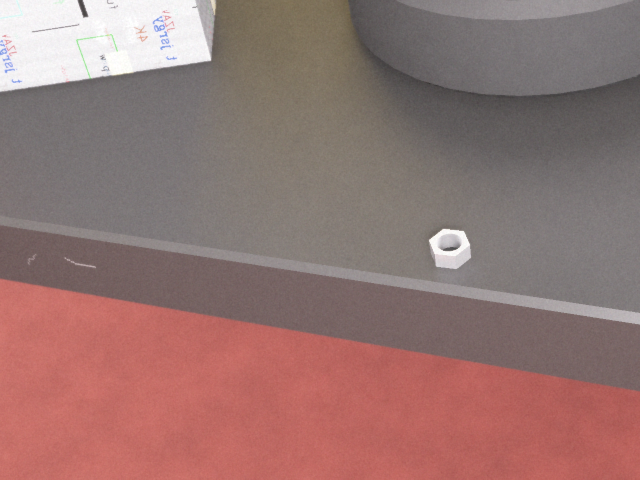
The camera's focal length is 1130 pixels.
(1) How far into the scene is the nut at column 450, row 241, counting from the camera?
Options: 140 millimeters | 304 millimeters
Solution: 304 millimeters
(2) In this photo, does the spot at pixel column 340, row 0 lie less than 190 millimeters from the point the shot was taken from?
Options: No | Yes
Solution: No
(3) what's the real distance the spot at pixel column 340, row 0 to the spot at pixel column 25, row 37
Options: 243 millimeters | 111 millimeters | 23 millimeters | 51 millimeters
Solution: 111 millimeters
